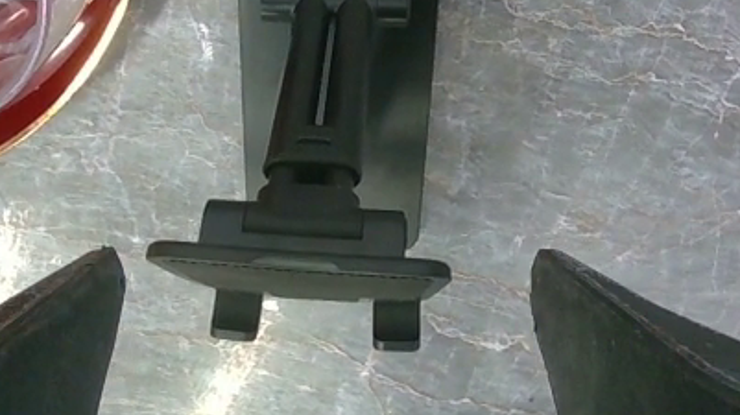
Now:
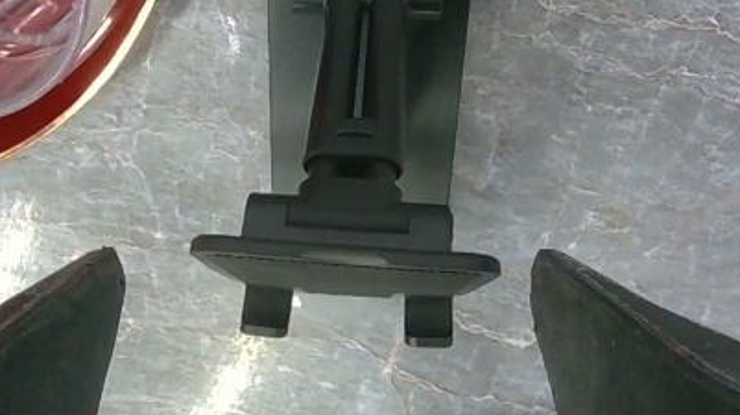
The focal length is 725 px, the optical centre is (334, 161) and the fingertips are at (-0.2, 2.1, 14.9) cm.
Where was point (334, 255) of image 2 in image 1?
[286, 261]
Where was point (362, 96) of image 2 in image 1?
[325, 104]
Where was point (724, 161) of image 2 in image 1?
[693, 166]
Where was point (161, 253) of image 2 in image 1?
[138, 258]
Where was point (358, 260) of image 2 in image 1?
[310, 266]
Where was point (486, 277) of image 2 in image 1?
[438, 283]
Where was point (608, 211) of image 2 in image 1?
[579, 215]
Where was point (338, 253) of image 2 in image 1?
[290, 258]
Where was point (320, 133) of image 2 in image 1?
[281, 140]
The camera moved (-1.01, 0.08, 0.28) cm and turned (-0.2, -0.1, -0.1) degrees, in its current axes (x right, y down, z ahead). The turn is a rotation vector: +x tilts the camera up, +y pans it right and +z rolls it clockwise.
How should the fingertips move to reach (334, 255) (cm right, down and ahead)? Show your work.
Match in image 1: (286, 261)
Lens distortion: small
Without the rotation = (286, 261) rotated by (0.2, 0.1, 0.1) degrees = (287, 258)
Shift in x = 287 − 334 = -47 px
Pixels from centre = 287 − 334 = -47 px
Depth = (focal length × move right − pixels from centre × move ahead) / shift = (725 × (-1.01) − (-47) × 0.28) / (-47) = (-732.25 − (-13.16)) / (-47) = -719.09 / (-47) = 15.3 cm
Right of the camera = (x − centre x) × depth / focal length = (334 − 334) × 15.3 / 725 = 0.0 cm
Down from the camera = (y − centre y) × depth / focal length = (255 − 161) × 15.3 / 725 = 2.0 cm
From the fingertips = (right, down, depth) − fingertips = (0.0, 2.0, 15.3) − (-0.2, 2.1, 14.9) = (0.2, -0.1, 0.4) cm
Would closing now pinch that exact spot? yes
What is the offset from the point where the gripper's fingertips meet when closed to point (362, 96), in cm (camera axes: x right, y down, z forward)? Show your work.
Match in image 1: (325, 104)
Lens distortion: small
Without the rotation = (325, 104) rotated by (0.2, 0.1, 0.1) degrees = (326, 101)
Shift in x = 326 − 362 = -36 px
Pixels from centre = 326 − 334 = -8 px
Depth = (focal length × move right − pixels from centre × move ahead) / shift = (725 × (-1.01) − (-8) × 0.28) / (-36) = (-732.25 − (-2.24)) / (-36) = -730.01 / (-36) = 20.3 cm
Right of the camera = (x − centre x) × depth / focal length = (362 − 334) × 20.3 / 725 = 0.8 cm
Down from the camera = (y − centre y) × depth / focal length = (96 − 161) × 20.3 / 725 = -1.8 cm
From the fingertips = (right, down, depth) − fingertips = (0.8, -1.8, 20.3) − (-0.2, 2.1, 14.9) = (1.0, -3.9, 5.4) cm
Would closing now pinch that exact spot? no
